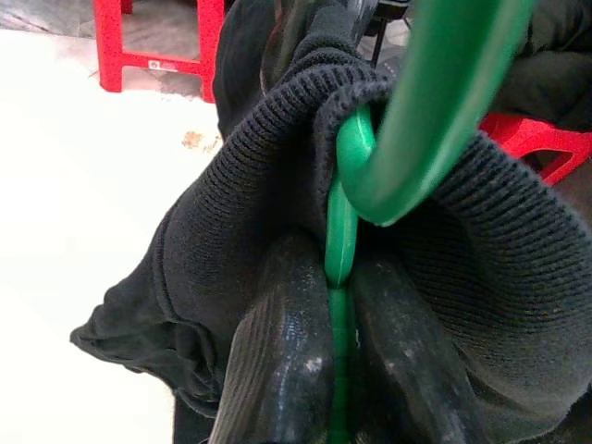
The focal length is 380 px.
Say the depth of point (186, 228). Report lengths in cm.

9.8 cm

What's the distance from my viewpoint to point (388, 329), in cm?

5.9 cm

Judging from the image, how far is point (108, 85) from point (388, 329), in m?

1.126 m

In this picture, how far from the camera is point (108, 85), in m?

0.977 m

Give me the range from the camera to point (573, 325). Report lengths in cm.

7.3 cm

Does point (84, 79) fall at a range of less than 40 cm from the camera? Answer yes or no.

no

